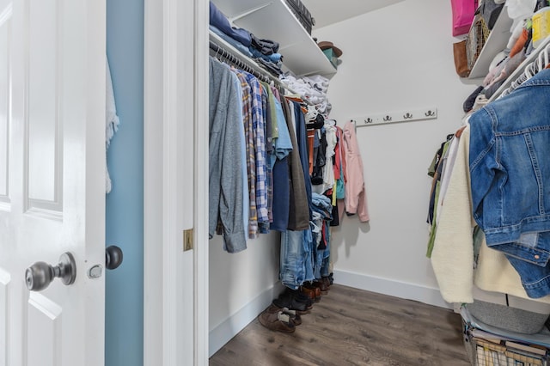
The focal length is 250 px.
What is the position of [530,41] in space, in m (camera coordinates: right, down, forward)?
(0.94, -0.52, 0.91)

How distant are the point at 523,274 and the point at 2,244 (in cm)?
157

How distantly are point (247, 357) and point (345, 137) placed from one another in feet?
6.42

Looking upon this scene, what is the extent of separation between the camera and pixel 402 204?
2252mm

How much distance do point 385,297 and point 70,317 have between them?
2.35 m

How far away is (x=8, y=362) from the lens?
701 millimetres

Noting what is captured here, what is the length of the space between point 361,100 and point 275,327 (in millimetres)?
2131

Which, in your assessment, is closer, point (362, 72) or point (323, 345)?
point (323, 345)

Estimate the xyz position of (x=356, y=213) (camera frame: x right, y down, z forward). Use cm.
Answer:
(79, 30, 241)

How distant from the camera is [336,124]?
2.53m

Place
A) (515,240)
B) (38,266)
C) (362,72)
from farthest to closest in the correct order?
1. (362,72)
2. (515,240)
3. (38,266)

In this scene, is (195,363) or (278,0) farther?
(278,0)

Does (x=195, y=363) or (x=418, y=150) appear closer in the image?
(x=195, y=363)

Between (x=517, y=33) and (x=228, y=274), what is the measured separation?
1877 mm

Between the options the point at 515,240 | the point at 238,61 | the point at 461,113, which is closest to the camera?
the point at 515,240

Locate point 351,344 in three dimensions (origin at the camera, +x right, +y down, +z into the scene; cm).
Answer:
(48, 101, 155)

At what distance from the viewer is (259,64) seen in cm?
152

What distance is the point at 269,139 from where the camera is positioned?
4.09 feet

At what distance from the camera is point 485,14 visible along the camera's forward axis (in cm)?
139

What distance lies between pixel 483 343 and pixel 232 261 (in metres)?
1.40

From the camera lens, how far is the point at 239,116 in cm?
108

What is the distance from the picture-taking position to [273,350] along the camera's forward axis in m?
1.49

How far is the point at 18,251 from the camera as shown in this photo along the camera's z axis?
0.67 m
